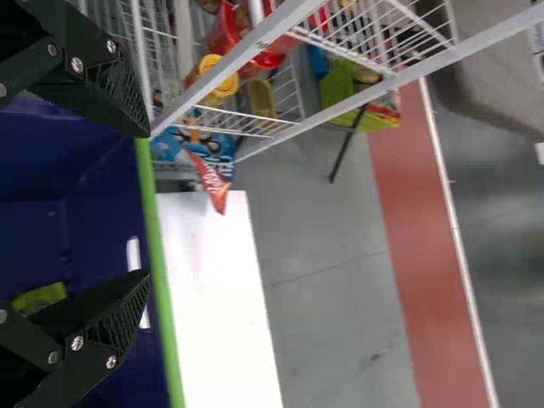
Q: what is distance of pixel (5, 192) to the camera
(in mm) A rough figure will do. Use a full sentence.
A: The camera is separated from pixel (5, 192) by 495 millimeters.
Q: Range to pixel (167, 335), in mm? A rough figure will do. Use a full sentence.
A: Relative to the camera, pixel (167, 335) sits at a depth of 375 millimeters.
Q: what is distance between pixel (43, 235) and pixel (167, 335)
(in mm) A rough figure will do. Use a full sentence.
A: The distance from pixel (43, 235) to pixel (167, 335) is 336 millimeters.
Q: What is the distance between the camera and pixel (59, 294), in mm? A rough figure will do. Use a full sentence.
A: Pixel (59, 294) lies at roughly 535 millimeters from the camera.
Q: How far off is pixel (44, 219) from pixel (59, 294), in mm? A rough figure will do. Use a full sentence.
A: Going straight from pixel (59, 294) to pixel (44, 219) covers 129 millimeters.
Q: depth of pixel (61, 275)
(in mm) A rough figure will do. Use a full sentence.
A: In this image, the depth of pixel (61, 275) is roughly 563 millimeters.
